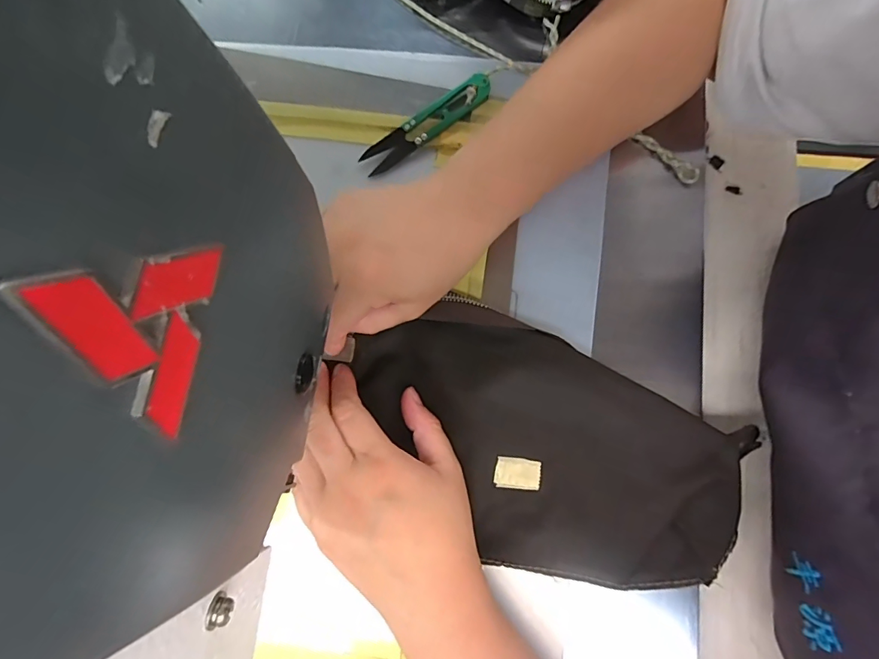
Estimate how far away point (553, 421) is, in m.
0.239
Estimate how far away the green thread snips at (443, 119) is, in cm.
30.9
